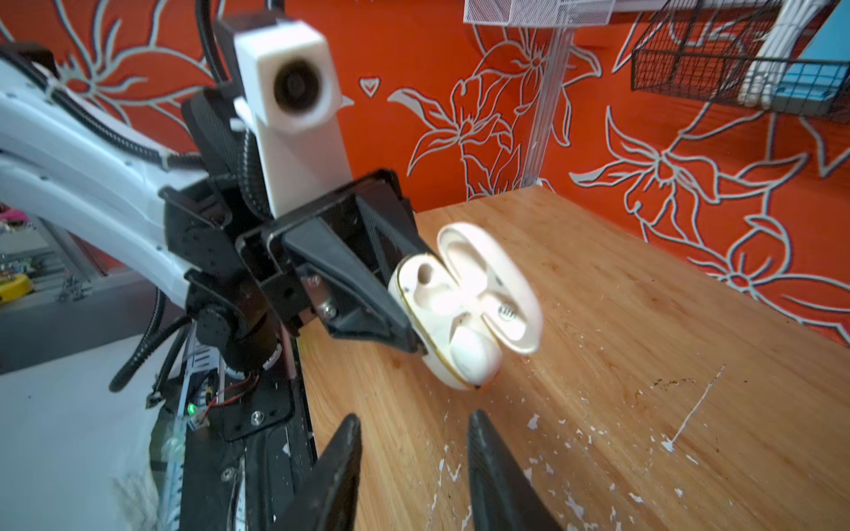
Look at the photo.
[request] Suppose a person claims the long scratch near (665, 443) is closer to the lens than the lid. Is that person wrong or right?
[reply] wrong
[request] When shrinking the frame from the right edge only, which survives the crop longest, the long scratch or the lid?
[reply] the lid
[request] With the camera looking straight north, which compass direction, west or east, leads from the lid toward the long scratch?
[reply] east
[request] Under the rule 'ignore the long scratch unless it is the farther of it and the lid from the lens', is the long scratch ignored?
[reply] no
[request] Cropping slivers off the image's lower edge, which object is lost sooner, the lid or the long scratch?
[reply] the long scratch
